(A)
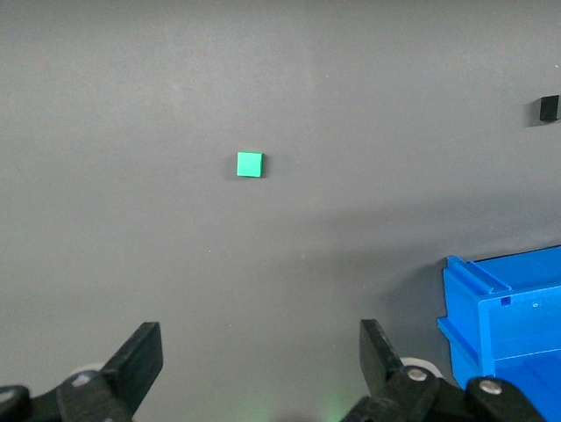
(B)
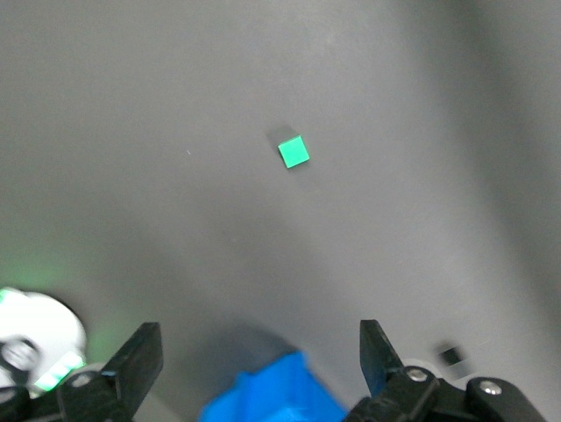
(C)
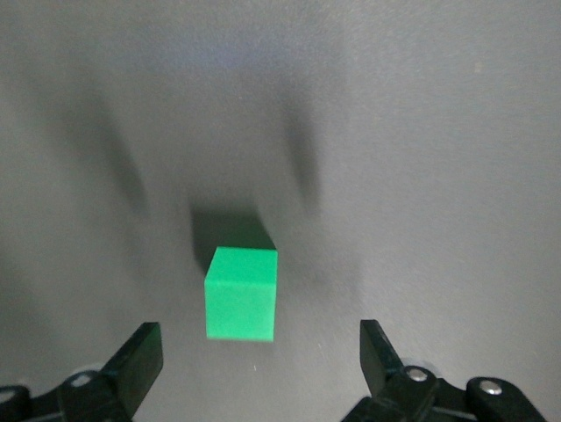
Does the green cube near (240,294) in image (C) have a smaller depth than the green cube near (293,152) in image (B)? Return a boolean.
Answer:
True
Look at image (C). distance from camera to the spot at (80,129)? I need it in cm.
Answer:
Approx. 16.5 cm.
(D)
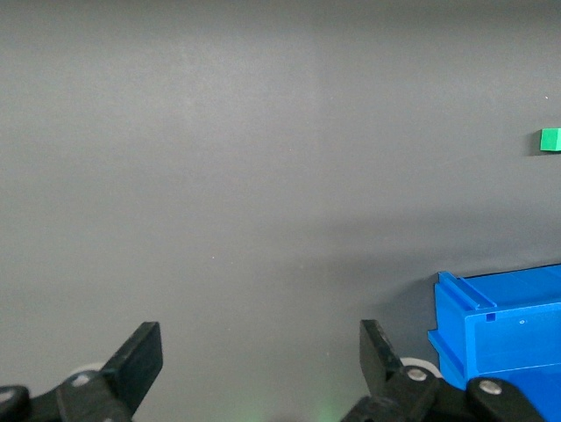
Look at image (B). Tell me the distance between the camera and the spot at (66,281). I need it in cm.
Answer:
Approx. 61.6 cm.
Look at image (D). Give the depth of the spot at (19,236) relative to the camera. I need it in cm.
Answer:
Approx. 60.3 cm.
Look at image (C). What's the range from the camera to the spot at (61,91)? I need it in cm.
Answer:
Approx. 15.8 cm.
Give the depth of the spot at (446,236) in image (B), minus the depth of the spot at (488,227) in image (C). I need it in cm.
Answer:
37.1 cm.
